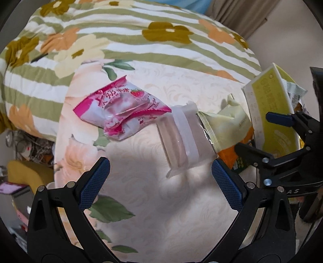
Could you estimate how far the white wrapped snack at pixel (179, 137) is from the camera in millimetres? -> 157 millimeters
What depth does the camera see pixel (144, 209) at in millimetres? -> 149 millimeters
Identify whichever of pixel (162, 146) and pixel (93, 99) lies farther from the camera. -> pixel (162, 146)
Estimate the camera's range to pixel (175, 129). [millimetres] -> 160 millimeters
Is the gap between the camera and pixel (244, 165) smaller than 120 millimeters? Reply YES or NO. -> NO
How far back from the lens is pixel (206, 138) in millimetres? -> 170 millimeters
